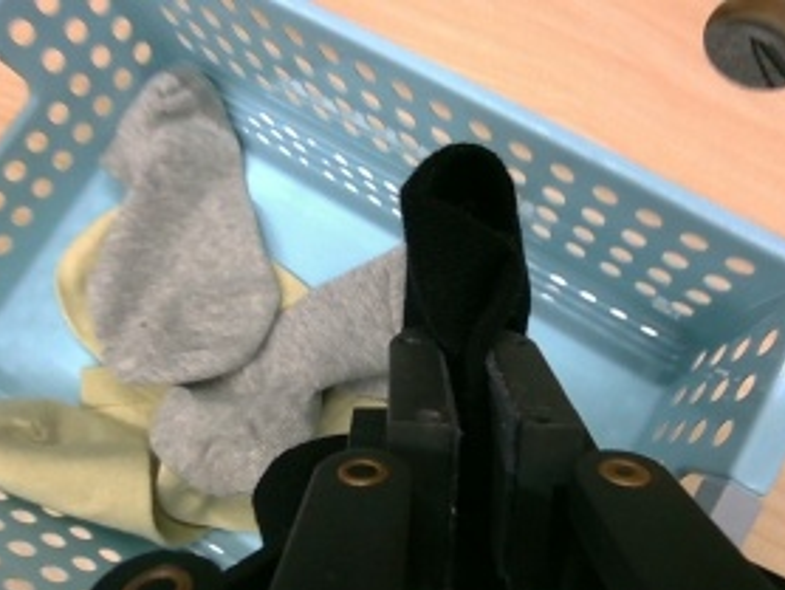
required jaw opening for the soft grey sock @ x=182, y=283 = 61 mm
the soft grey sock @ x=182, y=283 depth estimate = 252 mm
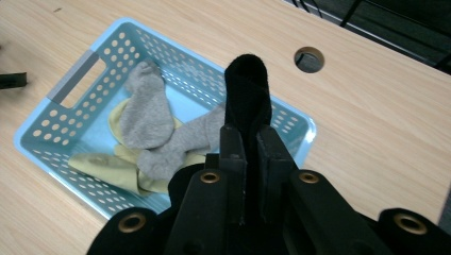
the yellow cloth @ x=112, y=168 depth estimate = 288 mm
